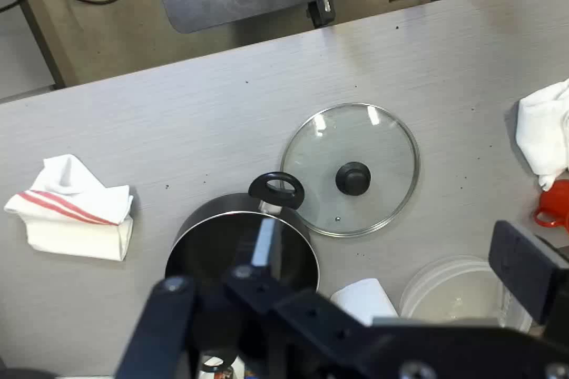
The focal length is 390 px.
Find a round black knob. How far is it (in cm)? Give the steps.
Location: (352, 178)
Opposite edges: (335, 178), (370, 178)
Apparent size = 370 - 335 = 35 px
Physical size ≈ 6.0 cm
Distance = focal length · physical size / apparent size = 390 · 6.0 / 35 = 66.9 cm
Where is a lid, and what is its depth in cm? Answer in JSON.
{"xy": [352, 151], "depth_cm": 67.1}
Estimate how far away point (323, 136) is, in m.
0.657
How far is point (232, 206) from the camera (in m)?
0.612
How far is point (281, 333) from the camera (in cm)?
9.2
